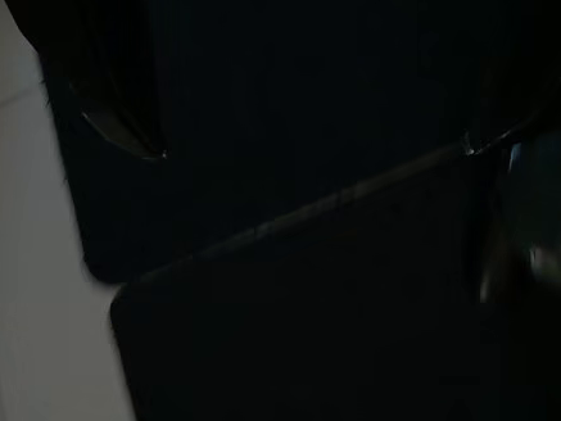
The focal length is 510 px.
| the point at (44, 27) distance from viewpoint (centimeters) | 6.9 |
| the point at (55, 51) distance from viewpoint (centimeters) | 7.2 |
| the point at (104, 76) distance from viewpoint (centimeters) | 7.7 |
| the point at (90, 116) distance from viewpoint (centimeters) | 8.7 |
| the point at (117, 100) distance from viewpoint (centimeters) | 8.3 |
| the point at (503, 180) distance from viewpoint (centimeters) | 30.0 |
